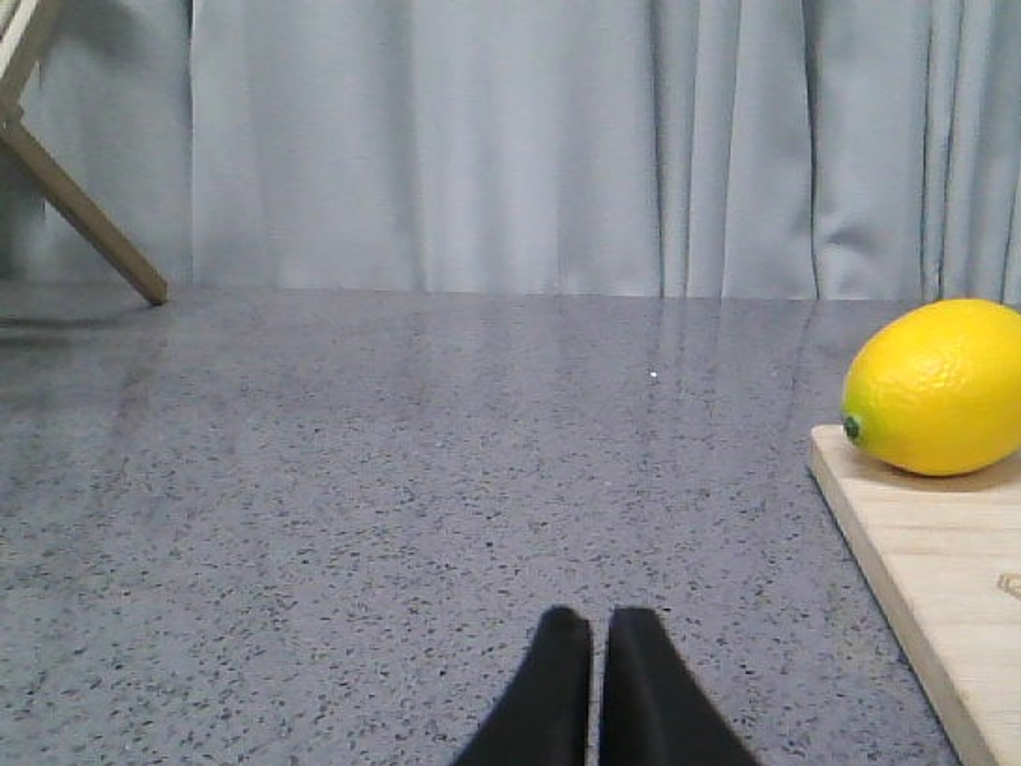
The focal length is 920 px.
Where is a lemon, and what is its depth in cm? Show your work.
Location: (947, 386)
Endpoints: (950, 300), (950, 474)
Apparent size = 474 - 300 = 174 px
Actual size ≈ 6.8 cm
Distance = focal length * actual size / apparent size = 920 * 6.8 / 174 = 36.0 cm
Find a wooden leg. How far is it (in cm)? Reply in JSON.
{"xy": [75, 208], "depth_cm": 57.1}
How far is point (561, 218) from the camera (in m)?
0.707
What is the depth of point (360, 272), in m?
0.729
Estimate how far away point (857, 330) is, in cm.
63.9
